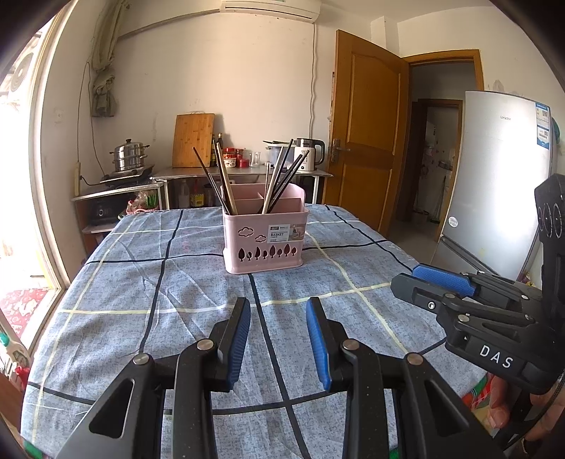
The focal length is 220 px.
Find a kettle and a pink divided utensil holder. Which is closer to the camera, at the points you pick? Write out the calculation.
Kettle: pixel (304, 145), depth ~ 130.7 cm
Pink divided utensil holder: pixel (260, 241), depth ~ 36.9 cm
Depths: 36.9 < 130.7
Closer to the camera: pink divided utensil holder
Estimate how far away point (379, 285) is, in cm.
36.3
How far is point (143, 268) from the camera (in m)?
0.353
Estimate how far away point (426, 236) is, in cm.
256.8
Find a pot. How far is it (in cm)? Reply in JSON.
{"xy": [130, 155], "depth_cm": 109.9}
